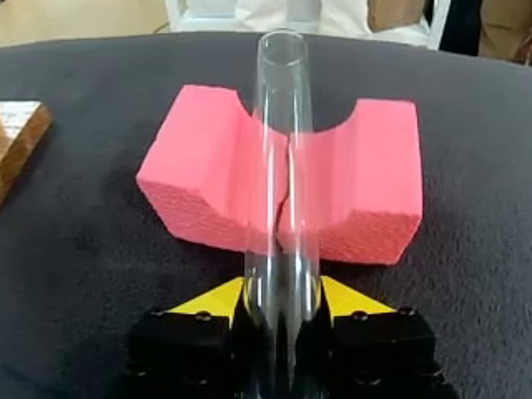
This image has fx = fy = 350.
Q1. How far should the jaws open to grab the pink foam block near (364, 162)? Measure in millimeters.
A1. 33 millimeters

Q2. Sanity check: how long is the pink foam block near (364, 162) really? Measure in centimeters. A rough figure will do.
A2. 5 centimeters

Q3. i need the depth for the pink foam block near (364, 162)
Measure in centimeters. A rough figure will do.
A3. 10 centimeters

